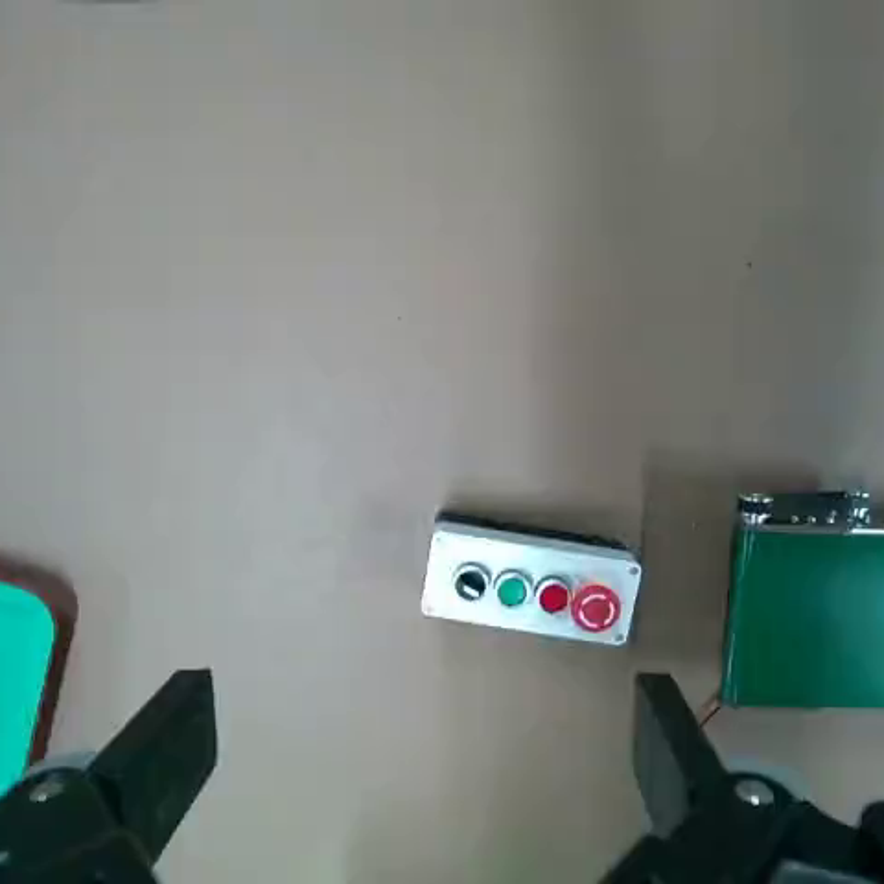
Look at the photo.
the control box at (x=533, y=586) forward separation from the jaw tips along the gripper's pointing direction (inches): 16
sideways alignment to the control box at (x=533, y=586) (inches): 2 to the right
